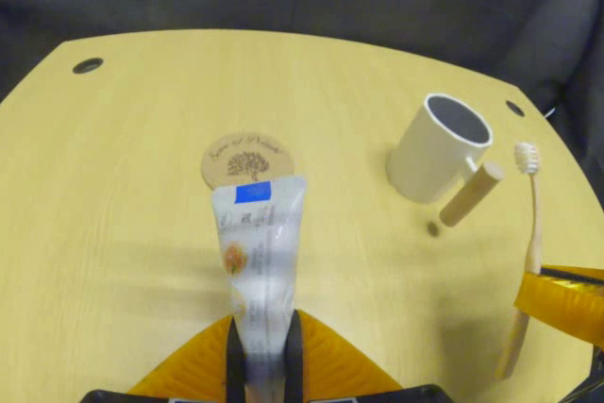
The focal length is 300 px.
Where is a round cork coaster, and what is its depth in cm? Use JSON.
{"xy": [245, 158], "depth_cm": 32.4}
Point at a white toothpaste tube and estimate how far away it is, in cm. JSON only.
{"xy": [258, 208], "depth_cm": 11.7}
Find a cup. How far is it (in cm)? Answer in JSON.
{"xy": [434, 160], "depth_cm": 26.9}
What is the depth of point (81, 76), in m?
0.420
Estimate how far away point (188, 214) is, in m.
0.274
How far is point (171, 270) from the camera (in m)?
0.236
